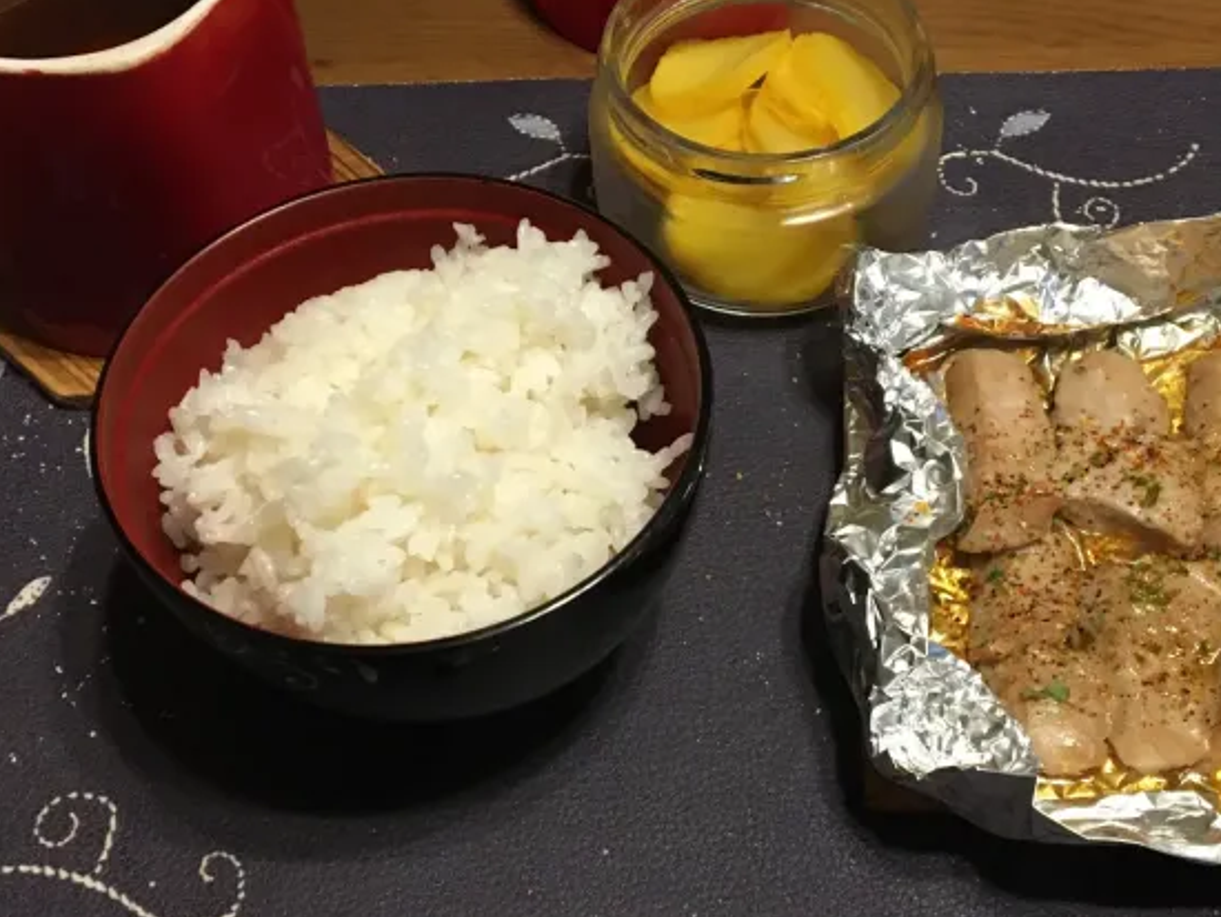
the red ceramic mug distance from lens:
35.3 centimetres.
the glass jar depth from viewpoint:
39.6 centimetres.
estimated depth of the wooden coaster:
41.2 centimetres.
lens-to-surface at (382, 829) distance:
35.8 centimetres.
distance from camera to the surface at (1068, 525):
39.3 centimetres.
